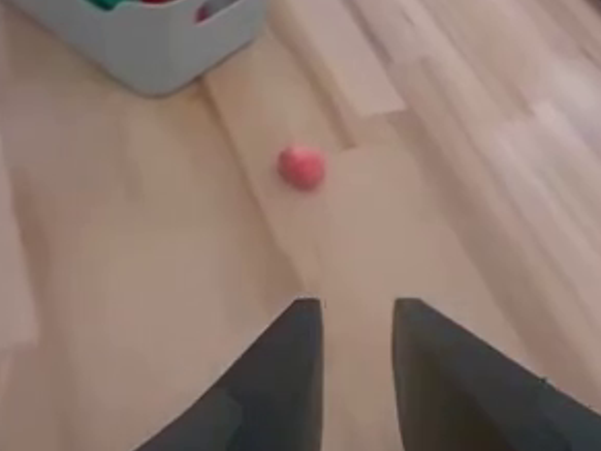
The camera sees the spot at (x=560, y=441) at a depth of 6.2 centimetres.
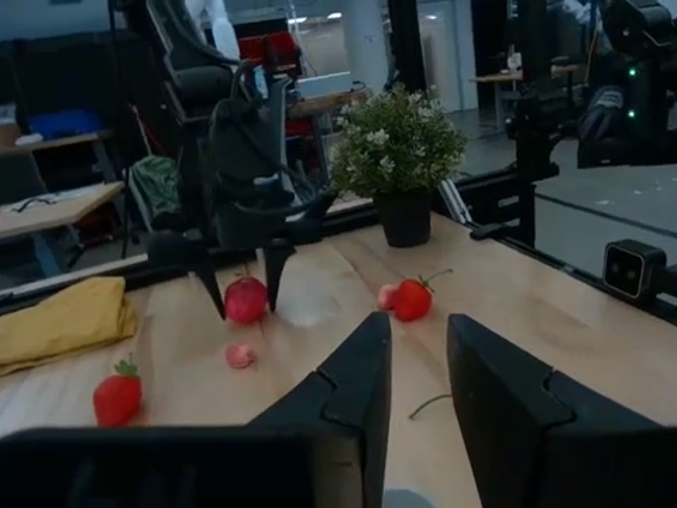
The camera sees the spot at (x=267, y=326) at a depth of 52.8 centimetres.
